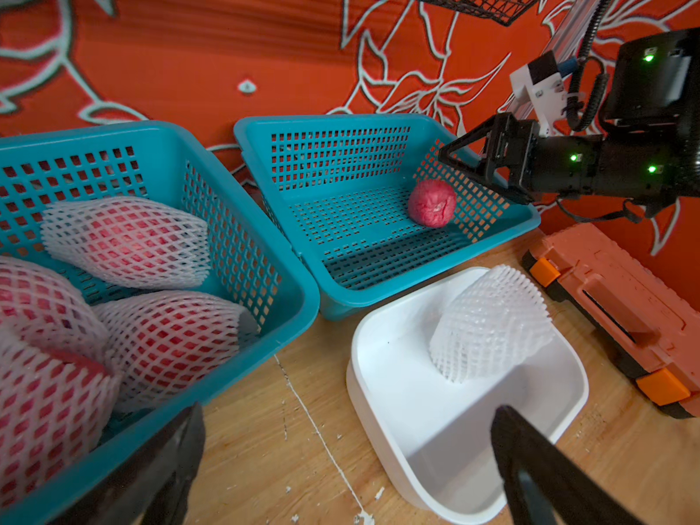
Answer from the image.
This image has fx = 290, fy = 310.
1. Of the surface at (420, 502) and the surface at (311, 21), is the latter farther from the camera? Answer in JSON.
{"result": true}
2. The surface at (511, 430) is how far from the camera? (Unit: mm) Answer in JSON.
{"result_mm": 87}
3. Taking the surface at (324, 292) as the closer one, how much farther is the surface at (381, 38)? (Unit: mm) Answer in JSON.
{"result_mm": 149}
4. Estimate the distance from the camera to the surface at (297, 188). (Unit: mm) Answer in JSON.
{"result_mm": 436}
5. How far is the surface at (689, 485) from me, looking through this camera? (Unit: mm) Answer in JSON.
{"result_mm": 340}
